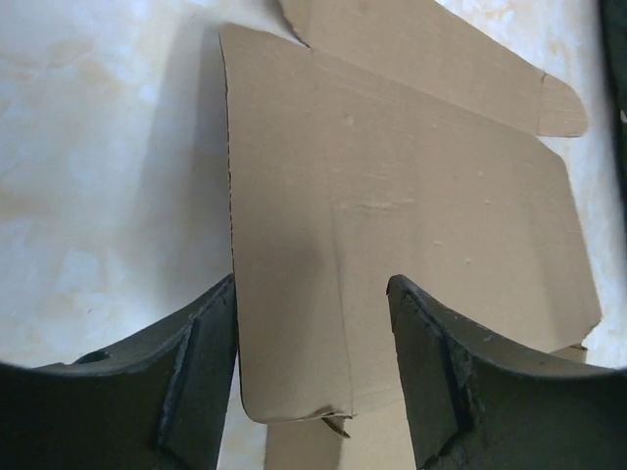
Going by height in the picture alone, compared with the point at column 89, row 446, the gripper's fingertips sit higher.
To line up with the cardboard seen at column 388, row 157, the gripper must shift right.
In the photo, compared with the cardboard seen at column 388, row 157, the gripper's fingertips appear lower.
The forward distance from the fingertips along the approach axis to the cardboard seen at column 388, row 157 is 9.5 cm.
